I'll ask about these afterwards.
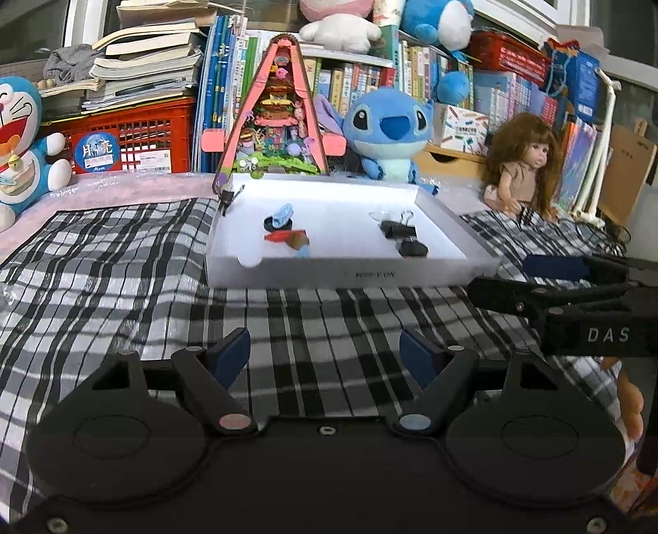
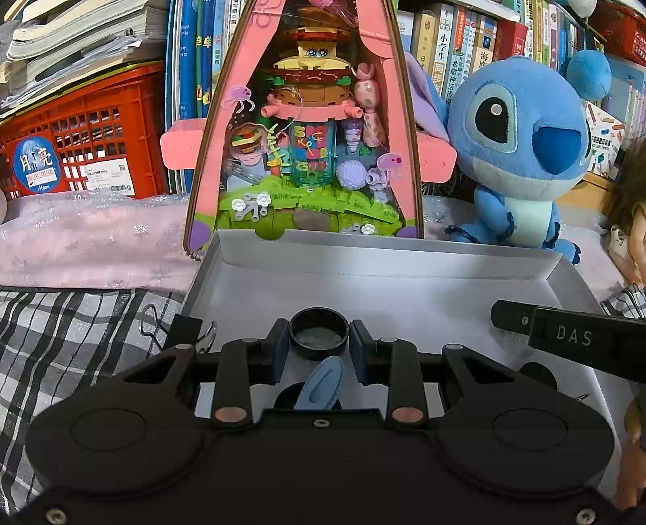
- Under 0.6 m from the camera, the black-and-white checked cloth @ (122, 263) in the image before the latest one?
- Yes.
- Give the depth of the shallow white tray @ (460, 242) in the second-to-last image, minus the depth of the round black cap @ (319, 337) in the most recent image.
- 0.210 m.
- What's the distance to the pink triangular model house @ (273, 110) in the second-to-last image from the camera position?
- 0.407 m.
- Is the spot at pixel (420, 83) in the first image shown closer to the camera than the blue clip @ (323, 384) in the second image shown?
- No.
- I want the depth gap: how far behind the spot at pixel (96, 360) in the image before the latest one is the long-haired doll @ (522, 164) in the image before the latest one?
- 0.369 m.
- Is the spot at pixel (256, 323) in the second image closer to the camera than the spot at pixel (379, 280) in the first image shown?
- Yes.
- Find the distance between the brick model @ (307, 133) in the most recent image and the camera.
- 0.183 m.
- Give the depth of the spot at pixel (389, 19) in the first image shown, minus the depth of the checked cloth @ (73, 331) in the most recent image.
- 0.338 m.
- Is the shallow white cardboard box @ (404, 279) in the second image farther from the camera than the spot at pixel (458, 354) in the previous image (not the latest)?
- Yes.
